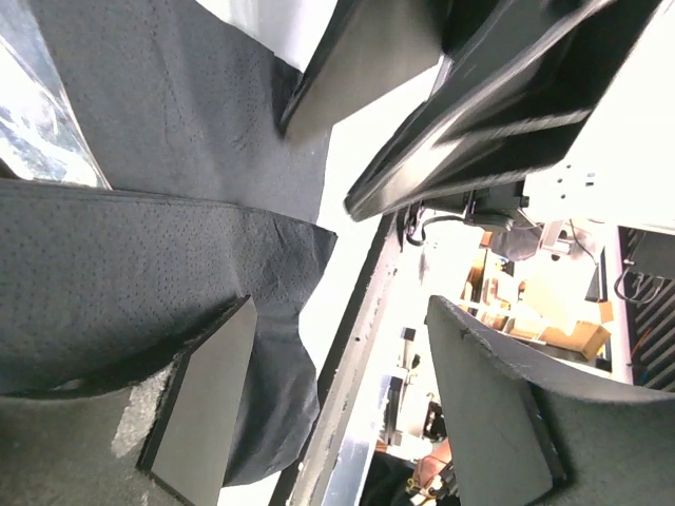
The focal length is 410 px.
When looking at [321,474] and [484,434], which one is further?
[321,474]

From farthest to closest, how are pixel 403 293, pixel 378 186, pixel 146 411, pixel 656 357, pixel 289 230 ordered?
1. pixel 656 357
2. pixel 403 293
3. pixel 289 230
4. pixel 378 186
5. pixel 146 411

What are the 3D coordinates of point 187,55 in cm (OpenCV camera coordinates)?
(-4.0, -5.2, 10.6)

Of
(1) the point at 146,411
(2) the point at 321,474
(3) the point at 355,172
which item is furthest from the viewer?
(2) the point at 321,474

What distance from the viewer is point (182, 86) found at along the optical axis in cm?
10.7

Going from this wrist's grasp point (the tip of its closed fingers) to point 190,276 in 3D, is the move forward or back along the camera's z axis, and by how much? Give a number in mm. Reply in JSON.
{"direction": "back", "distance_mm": 23}

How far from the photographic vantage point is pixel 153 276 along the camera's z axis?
0.360 feet

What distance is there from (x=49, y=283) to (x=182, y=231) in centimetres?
4.1

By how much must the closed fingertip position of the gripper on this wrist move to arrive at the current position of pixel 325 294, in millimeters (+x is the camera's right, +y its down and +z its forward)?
(-9, 8, 126)

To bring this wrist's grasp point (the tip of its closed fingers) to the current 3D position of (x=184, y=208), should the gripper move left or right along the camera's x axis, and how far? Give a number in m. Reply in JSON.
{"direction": "left", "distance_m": 0.043}

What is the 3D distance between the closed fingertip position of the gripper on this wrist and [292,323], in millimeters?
55

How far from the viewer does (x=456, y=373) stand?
0.11m

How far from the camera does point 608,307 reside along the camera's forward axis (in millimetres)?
4217

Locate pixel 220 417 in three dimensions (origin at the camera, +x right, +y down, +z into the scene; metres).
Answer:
(-0.034, 0.045, 0.115)

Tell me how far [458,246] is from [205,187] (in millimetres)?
872

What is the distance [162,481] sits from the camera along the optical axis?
3.09 inches

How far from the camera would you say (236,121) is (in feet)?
0.44

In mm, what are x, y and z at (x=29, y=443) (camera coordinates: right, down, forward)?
(-38, 23, 50)

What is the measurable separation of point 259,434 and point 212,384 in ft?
0.24

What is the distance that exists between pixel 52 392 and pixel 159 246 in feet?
0.17

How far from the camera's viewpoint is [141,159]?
99 millimetres

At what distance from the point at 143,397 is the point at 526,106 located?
14.2 cm

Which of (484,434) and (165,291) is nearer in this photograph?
(484,434)

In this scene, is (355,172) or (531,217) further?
(531,217)

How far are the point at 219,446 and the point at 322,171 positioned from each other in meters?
0.14

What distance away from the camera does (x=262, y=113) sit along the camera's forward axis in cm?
14.7

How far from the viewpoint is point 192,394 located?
0.09m
